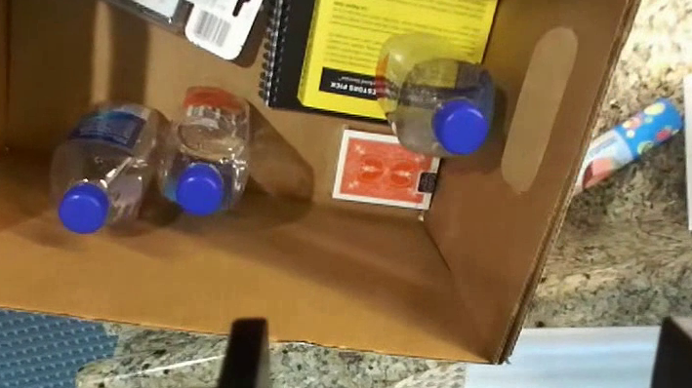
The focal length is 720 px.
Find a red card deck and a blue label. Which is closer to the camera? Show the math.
Red card deck: at (383, 171), depth ~ 64.9 cm
Blue label: at (112, 127), depth ~ 53.4 cm
Depths: 53.4 < 64.9
Closer: blue label
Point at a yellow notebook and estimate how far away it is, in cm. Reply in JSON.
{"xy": [387, 15], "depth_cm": 56.5}
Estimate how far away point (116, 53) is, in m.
0.60
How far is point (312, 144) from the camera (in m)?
0.65
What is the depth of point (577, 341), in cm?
63.5
